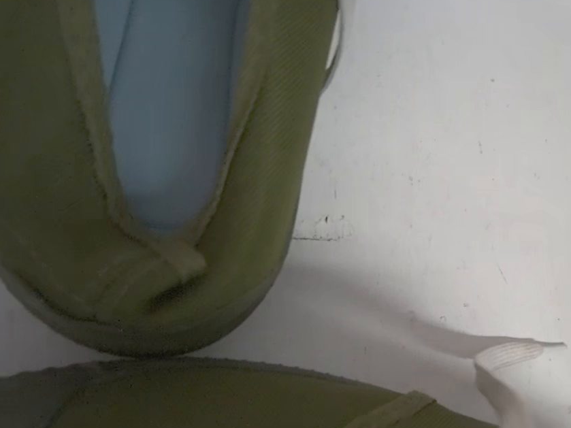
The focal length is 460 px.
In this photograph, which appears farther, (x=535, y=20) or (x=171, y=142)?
(x=535, y=20)

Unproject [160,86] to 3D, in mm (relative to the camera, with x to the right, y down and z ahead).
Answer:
(-39, -39, 182)

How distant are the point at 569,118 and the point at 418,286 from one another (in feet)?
0.52

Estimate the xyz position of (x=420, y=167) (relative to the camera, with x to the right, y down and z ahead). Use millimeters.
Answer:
(65, -21, 215)

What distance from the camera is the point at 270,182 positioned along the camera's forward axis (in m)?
0.13

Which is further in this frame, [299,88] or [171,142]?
[171,142]

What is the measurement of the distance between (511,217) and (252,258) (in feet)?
0.52

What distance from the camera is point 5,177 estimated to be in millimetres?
127

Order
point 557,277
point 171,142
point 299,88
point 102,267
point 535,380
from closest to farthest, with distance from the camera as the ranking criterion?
1. point 102,267
2. point 299,88
3. point 171,142
4. point 535,380
5. point 557,277

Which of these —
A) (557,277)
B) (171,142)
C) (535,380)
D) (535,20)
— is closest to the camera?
(171,142)

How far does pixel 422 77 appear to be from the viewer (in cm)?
23.2

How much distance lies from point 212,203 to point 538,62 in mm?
232

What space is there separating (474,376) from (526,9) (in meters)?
0.22

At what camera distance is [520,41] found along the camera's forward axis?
26.3 centimetres

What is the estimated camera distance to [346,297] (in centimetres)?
18.5

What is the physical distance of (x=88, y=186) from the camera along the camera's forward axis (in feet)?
0.42

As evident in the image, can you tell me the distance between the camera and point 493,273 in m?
0.21

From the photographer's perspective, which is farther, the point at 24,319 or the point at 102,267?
the point at 24,319

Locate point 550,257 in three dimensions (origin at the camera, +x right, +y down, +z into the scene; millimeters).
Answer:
(144, 20, 224)

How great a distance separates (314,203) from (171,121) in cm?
5.6

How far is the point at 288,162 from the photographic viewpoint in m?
0.14

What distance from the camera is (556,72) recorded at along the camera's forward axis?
26.7 cm
